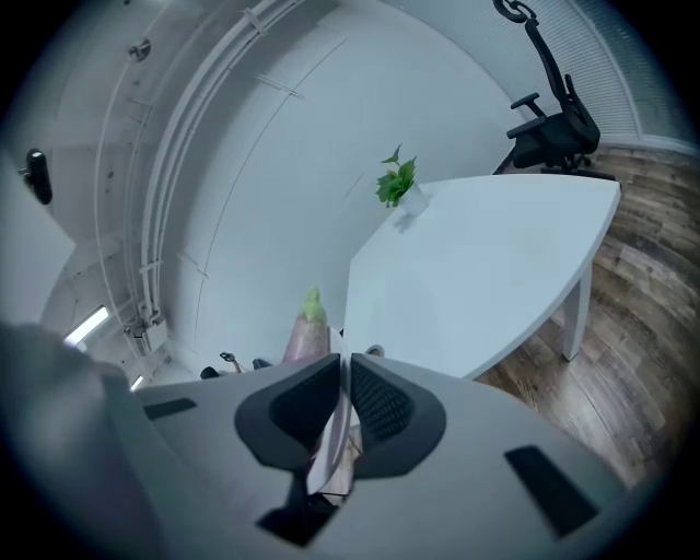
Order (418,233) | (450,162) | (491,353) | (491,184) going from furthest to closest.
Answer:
(450,162)
(418,233)
(491,184)
(491,353)

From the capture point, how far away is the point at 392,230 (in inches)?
28.52

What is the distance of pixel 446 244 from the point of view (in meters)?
0.335

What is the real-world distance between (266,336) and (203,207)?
203.4 cm

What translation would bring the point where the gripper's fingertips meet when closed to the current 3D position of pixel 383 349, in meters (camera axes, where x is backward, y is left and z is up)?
(-0.199, -0.075, -0.092)

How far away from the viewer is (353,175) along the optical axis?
1388mm

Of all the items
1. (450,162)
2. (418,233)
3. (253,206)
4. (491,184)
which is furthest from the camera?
(253,206)

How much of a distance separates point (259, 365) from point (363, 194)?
324.1 centimetres

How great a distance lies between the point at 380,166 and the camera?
1334mm

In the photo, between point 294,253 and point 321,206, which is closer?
point 321,206

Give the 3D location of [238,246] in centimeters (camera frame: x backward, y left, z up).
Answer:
(-175.1, 130.9, 35.0)

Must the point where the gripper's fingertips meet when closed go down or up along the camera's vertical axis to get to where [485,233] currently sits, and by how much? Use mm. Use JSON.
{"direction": "up", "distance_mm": 132}

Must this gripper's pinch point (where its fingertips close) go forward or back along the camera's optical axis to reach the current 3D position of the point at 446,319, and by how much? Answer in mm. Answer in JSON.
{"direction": "forward", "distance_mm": 122}

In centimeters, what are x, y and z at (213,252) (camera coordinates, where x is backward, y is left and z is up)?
(-180.2, 176.3, 31.2)

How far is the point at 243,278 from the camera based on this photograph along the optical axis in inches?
76.27

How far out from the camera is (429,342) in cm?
22.9

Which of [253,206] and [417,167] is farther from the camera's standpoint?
[253,206]

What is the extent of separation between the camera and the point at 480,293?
0.200m

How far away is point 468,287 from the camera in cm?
22.6

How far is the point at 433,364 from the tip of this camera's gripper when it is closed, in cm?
17.0

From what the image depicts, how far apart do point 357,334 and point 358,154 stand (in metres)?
1.529

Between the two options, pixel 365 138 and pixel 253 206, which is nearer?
pixel 365 138

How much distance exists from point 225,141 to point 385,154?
169.6 cm

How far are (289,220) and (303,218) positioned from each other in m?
0.156

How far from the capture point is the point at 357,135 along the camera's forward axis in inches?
47.87

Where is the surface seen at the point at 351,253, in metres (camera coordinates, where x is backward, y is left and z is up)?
(-1.731, -0.033, 0.241)

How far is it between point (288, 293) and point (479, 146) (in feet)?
8.753
